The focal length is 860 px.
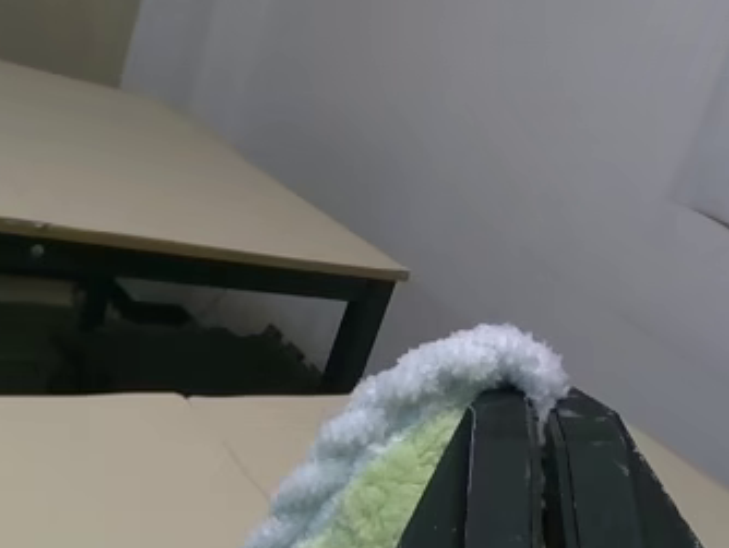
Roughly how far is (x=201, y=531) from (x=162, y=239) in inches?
29.24

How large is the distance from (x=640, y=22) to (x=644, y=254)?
1.381 ft

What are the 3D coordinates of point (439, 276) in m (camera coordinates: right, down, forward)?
(0.165, 0.006, 1.867)

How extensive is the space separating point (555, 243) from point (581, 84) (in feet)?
0.992

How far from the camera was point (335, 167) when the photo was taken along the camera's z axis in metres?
2.168

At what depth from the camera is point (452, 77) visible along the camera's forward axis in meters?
1.883

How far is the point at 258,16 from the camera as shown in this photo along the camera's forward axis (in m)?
2.474

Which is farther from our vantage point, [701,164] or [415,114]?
[415,114]

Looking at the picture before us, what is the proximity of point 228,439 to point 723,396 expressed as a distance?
890 millimetres

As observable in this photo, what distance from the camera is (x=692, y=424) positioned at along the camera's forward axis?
1361 millimetres

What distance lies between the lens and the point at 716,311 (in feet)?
4.445

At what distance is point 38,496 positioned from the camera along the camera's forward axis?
0.597m

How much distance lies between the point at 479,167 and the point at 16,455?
4.303ft

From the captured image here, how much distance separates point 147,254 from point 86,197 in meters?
0.146

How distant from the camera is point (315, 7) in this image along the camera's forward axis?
7.456 feet

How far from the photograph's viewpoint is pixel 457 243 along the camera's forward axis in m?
1.830

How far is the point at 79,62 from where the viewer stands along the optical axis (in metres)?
2.409

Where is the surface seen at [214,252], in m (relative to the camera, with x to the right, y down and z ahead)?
(-0.227, -0.032, 1.367)

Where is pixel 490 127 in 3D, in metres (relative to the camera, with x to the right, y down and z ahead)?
(0.261, -0.299, 1.790)
